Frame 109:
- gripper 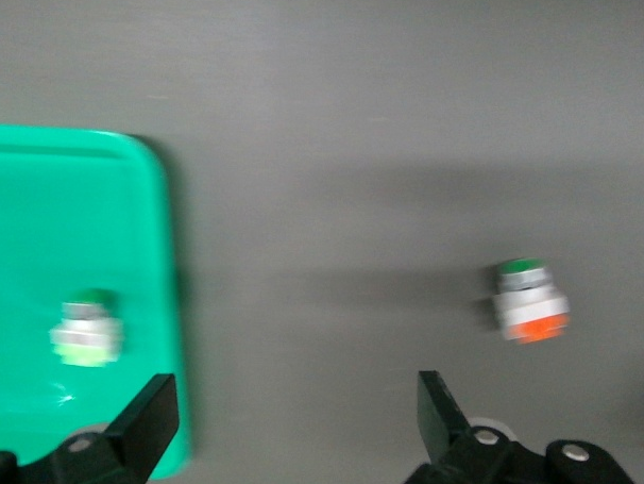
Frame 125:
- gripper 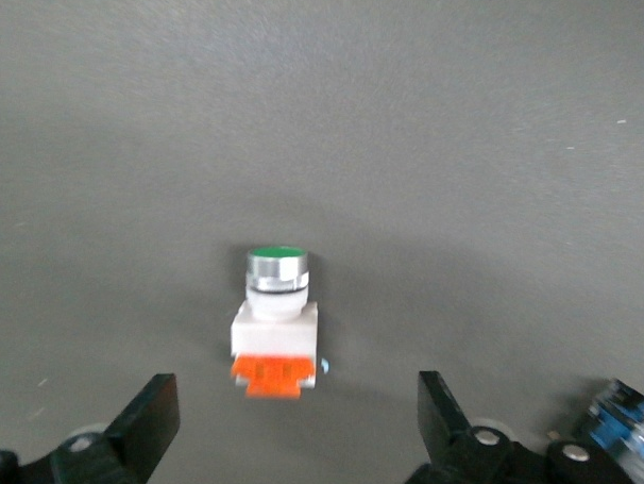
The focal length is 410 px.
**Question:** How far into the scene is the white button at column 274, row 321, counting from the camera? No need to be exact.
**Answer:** I'd estimate 178 mm.

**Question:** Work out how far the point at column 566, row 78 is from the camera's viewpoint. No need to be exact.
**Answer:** About 183 mm.

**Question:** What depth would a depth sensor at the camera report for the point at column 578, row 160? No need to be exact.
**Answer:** 190 mm from the camera.

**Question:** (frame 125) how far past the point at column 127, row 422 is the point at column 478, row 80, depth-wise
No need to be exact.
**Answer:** Roughly 66 mm.

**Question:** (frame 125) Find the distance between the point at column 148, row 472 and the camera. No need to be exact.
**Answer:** Its depth is about 125 mm.

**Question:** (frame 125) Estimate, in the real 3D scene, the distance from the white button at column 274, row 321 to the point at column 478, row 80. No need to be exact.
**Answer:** 140 mm or so.

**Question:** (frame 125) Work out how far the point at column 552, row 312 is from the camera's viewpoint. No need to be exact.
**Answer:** Roughly 206 mm.

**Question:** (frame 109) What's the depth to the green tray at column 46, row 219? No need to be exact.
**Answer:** The camera is 347 mm from the green tray at column 46, row 219.

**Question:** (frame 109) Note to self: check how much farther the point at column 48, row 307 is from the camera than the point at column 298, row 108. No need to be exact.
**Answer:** Something like 64 mm.

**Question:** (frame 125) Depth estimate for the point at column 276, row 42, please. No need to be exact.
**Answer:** The camera is 179 mm from the point at column 276, row 42.

